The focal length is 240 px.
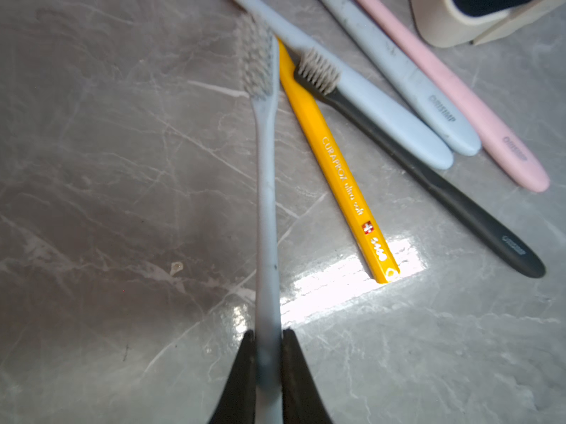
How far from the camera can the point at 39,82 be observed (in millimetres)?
108

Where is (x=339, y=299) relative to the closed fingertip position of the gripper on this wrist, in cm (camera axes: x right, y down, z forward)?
(3.7, -0.1, 4.5)

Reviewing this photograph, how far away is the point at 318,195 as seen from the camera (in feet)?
0.439

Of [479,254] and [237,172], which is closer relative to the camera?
[237,172]

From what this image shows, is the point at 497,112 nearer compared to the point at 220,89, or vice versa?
the point at 220,89

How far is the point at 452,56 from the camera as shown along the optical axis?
0.449 ft

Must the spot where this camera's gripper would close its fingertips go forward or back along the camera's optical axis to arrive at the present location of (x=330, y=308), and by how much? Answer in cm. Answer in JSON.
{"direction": "forward", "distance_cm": 4.5}

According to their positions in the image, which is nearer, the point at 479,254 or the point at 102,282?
the point at 102,282

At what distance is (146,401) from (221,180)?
0.406 feet

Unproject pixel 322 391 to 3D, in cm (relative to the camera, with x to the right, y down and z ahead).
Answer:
(2.3, 10.0, 14.6)

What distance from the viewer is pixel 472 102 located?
133mm

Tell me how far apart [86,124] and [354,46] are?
0.472ft

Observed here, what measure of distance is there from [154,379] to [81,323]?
0.049m

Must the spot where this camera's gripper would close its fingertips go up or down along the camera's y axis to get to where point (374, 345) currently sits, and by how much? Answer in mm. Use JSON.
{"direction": "down", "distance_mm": 26}

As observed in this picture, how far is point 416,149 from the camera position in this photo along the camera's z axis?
131 millimetres

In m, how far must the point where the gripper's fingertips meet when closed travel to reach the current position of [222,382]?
0.066

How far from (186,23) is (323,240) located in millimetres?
127

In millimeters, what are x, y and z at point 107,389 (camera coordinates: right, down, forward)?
(-97, 91, 128)

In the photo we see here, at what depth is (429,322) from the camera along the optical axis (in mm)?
151

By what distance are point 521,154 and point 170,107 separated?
192mm

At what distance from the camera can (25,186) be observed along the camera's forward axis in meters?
0.112

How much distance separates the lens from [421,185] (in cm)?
13.5

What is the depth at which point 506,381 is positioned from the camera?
0.534 ft

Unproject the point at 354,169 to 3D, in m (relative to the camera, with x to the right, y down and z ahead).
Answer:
(0.040, -0.023, 0.136)

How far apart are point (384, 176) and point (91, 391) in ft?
0.647
